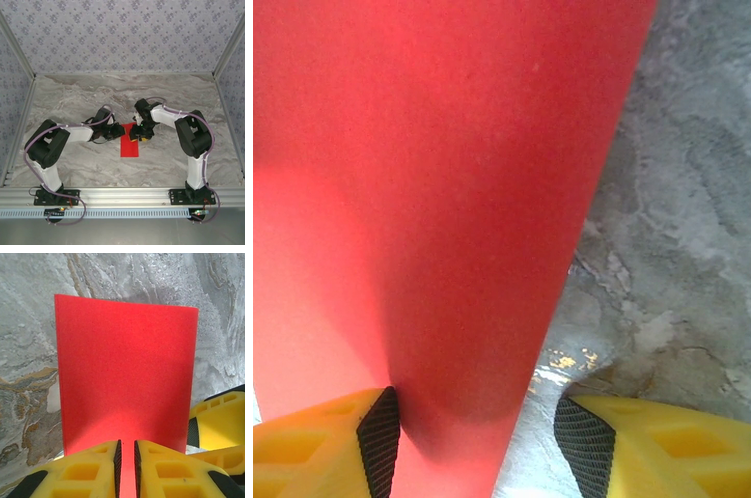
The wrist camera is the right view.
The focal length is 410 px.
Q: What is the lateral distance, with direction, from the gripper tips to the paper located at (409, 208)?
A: 1.4cm to the left
